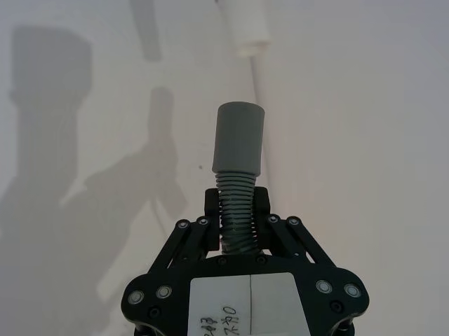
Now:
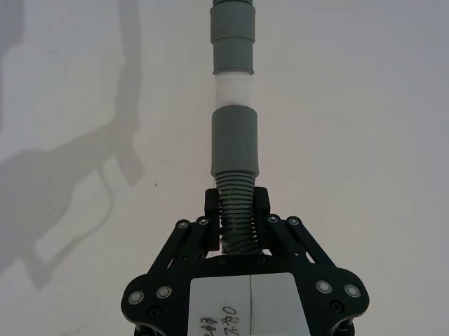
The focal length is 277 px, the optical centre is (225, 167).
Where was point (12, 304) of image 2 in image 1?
[74, 302]
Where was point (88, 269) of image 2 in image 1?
[141, 261]
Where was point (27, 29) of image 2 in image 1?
[26, 36]
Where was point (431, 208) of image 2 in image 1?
out of view
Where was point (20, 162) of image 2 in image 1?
[50, 164]
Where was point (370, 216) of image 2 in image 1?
out of view
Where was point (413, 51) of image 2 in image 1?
out of view
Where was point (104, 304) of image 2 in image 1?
hidden
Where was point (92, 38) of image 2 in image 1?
[91, 30]
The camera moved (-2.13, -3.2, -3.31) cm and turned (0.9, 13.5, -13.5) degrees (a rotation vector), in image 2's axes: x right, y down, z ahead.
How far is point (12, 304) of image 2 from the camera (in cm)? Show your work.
In image 1: (74, 302)
Lens distortion: small
With the camera's turn undone = (74, 302) rotated by (-0.9, -13.5, 13.5) degrees = (-63, 279)
Parallax in x = -63 − 12 = -75 px
Pixels from centre = -63 − 225 = -288 px
Depth = (focal length × move right − pixels from centre × move ahead) ÷ parallax = (277 × (-2.13) − (-288) × (-3.31)) ÷ (-75) = (-590.01 − 953.28) ÷ (-75) = -1543.29 ÷ (-75) = 20.6 cm
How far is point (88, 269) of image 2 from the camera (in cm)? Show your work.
In image 1: (141, 261)
Lens distortion: small
With the camera's turn undone = (141, 261) rotated by (-0.9, -13.5, 13.5) degrees = (39, 244)
Parallax in x = 39 − 88 = -49 px
Pixels from centre = 39 − 225 = -186 px
Depth = (focal length × move right − pixels from centre × move ahead) ÷ parallax = (277 × (-2.13) − (-186) × (-3.31)) ÷ (-49) = (-590.01 − 615.66) ÷ (-49) = -1205.67 ÷ (-49) = 24.6 cm
